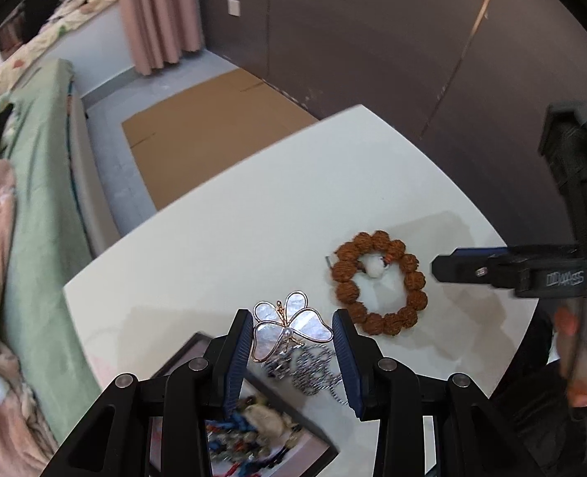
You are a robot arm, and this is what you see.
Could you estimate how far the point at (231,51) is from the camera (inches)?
42.8

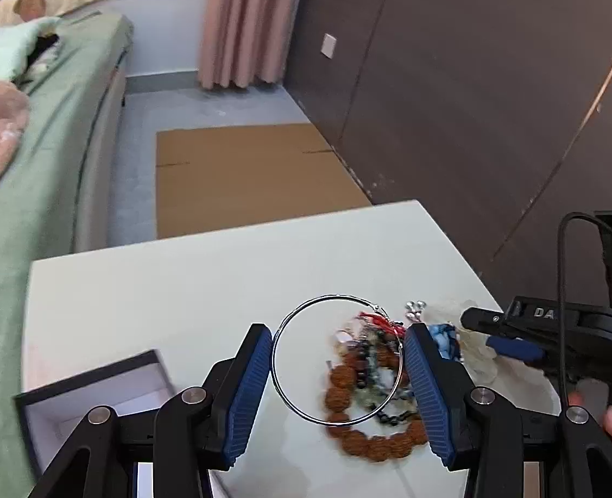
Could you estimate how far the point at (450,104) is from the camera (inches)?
28.3

